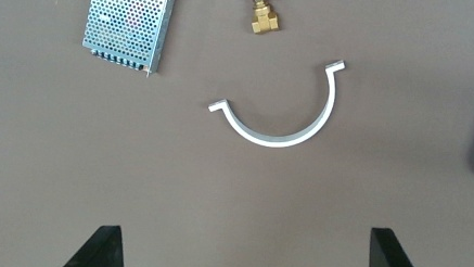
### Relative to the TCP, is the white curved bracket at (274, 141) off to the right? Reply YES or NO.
YES.

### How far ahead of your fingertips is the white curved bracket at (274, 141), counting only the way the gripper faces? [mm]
I'd say 440mm.

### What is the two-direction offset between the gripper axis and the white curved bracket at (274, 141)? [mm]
It's 13mm right and 49mm down.

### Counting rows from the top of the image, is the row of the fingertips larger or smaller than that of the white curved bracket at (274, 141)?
The row number is larger for the fingertips.

